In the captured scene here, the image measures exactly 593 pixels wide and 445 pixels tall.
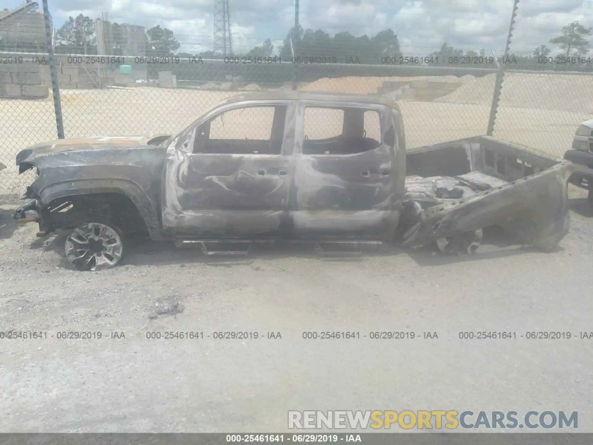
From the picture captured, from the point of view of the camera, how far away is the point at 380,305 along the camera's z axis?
4.62 meters

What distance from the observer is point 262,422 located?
3068 mm

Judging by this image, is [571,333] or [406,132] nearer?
[571,333]

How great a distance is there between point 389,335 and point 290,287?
1163 mm

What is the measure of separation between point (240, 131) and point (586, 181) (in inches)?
254

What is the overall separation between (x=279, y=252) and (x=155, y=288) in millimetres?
1526

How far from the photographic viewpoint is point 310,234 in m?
5.39

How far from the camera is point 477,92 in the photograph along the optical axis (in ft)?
105

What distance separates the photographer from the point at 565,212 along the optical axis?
18.9 ft

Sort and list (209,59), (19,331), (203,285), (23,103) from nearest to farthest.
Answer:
1. (19,331)
2. (203,285)
3. (209,59)
4. (23,103)

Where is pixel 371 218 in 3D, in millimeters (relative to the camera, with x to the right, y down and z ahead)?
(803, -42, 5414)

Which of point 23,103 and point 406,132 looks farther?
point 23,103

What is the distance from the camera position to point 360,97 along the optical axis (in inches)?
216

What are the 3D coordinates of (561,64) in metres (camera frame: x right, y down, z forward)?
(5.49, -3.28, 10.44)

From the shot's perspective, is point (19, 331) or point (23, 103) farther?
point (23, 103)

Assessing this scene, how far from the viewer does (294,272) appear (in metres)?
5.25

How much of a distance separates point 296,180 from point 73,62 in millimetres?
4191

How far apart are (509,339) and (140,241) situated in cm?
404

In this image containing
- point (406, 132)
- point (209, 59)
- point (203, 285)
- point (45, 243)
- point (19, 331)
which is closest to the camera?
point (19, 331)

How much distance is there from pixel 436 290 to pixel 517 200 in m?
1.53

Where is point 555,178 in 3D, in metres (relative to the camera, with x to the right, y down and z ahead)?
(2.91, -0.49, 5.64)

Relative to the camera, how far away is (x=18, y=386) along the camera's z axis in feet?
11.1

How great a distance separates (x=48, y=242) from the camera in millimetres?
5859
